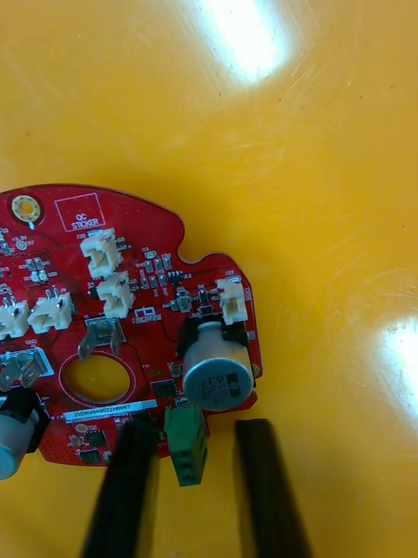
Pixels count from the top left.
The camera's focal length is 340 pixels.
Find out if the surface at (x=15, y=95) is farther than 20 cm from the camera no
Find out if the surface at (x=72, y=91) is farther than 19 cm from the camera no
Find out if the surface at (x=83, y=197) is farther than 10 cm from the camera no
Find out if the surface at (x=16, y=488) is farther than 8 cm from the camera yes
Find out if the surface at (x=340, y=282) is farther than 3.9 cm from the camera yes
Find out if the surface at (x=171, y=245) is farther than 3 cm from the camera yes
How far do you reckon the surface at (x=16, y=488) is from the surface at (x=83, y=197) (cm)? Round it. roughly 11 cm
